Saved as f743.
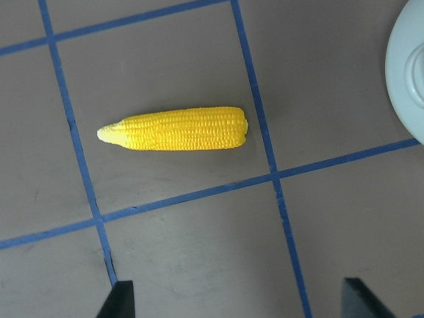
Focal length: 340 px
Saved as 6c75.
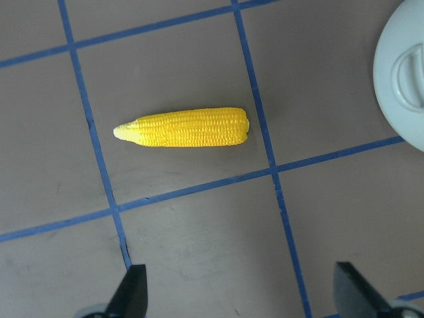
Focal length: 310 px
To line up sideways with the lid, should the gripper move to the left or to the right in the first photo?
right
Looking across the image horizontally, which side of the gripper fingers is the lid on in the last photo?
right
